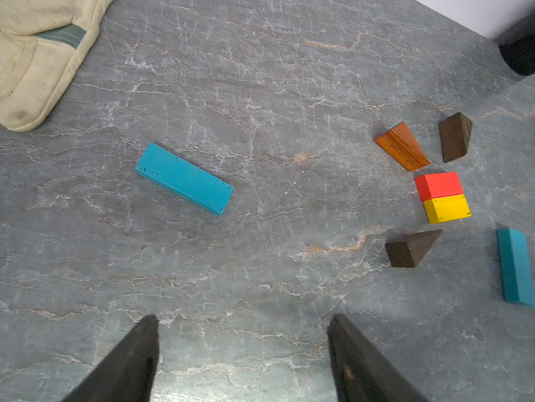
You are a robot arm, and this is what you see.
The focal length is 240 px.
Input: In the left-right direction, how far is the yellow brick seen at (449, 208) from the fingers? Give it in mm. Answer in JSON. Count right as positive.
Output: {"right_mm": 269}
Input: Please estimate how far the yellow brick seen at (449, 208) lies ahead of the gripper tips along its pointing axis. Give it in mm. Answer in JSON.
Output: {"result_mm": 202}
